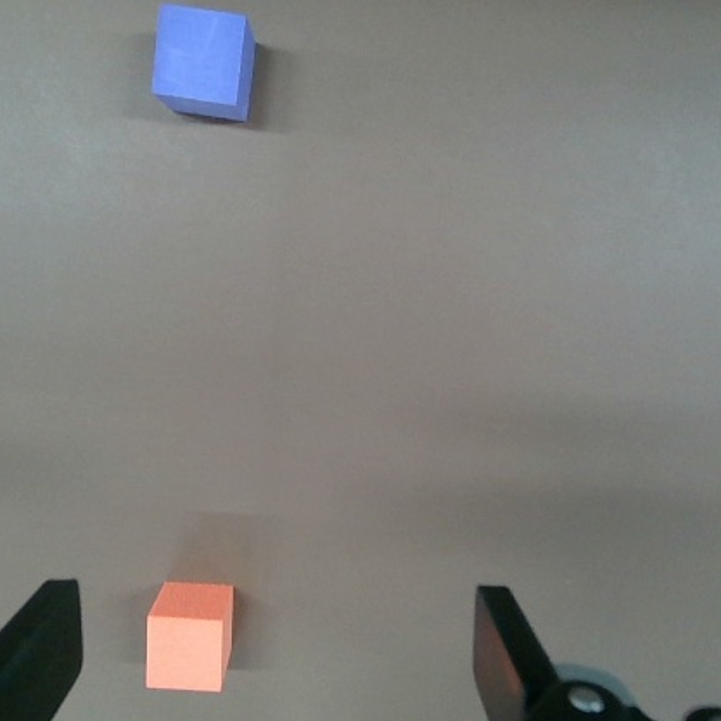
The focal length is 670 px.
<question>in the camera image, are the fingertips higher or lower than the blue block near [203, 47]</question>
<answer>The fingertips are lower in the camera image.</answer>
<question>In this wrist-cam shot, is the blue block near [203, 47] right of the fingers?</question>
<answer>No.</answer>
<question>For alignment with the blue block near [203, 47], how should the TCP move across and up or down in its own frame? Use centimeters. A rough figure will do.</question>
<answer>You'd move 7cm left and 23cm up.</answer>
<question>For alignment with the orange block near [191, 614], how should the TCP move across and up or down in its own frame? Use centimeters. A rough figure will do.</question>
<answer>The gripper should go 10cm left and 19cm down.</answer>
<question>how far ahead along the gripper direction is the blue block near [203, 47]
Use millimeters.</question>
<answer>The blue block near [203, 47] is 317mm ahead.</answer>
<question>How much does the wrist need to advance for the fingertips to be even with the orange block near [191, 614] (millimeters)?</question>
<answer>351mm forward.</answer>
